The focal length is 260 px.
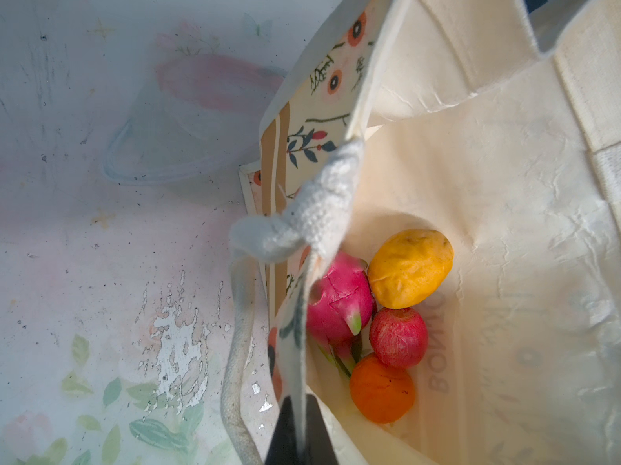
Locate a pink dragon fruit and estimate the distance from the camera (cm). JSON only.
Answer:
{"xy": [338, 299], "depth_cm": 24.3}

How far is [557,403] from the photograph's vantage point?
0.215 meters

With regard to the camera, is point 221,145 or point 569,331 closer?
point 569,331

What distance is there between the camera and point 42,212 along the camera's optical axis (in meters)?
0.268

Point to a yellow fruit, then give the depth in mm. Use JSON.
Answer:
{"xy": [410, 266], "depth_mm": 238}

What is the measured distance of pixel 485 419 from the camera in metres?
0.228

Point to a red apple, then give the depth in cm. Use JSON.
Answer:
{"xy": [399, 338], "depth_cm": 24.6}

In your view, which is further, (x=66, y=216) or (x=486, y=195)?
(x=66, y=216)

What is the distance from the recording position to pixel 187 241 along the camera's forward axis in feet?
1.021

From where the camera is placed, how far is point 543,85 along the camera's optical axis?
175 mm

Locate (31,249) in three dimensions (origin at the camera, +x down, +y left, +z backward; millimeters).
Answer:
(16, 290, -260)

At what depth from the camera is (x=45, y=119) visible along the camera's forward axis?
0.283 m

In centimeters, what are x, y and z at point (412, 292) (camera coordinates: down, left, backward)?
(5.2, -9.2, -24.1)

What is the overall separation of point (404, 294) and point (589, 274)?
0.470 ft

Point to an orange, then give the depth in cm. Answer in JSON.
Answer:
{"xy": [381, 389], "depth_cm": 23.6}

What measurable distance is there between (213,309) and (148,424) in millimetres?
130

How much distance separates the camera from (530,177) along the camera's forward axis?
207mm

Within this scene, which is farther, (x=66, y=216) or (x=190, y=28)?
(x=190, y=28)

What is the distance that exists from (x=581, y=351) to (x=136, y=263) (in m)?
0.429

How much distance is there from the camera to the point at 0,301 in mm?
245

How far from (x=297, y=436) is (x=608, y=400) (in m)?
0.272
